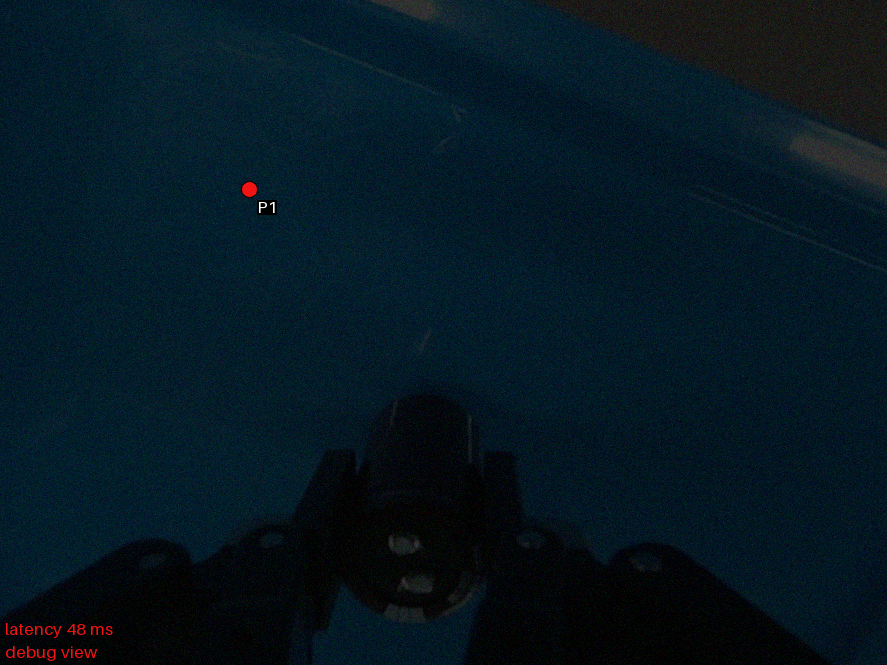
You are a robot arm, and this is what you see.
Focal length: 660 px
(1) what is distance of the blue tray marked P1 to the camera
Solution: around 17.1 centimeters
